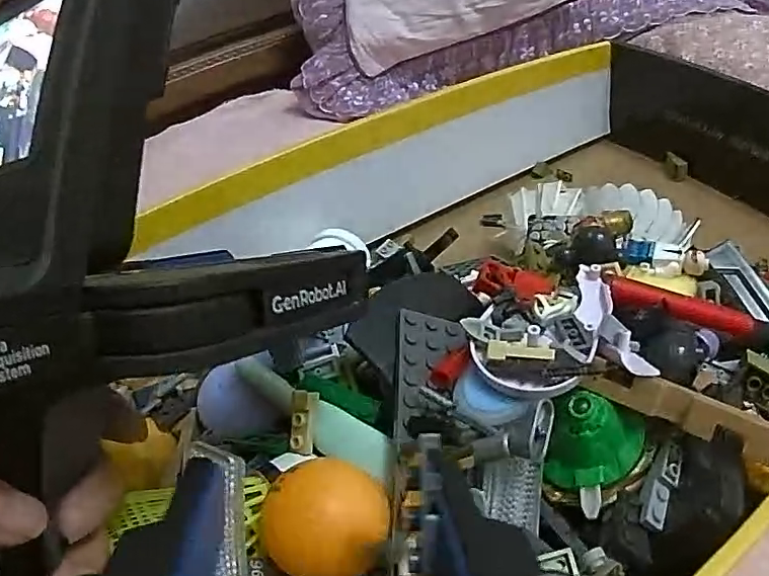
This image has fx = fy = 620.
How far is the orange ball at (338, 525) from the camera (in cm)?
17.9
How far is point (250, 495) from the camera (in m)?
0.194
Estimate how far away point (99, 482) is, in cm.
14.6
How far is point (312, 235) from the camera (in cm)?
40.6
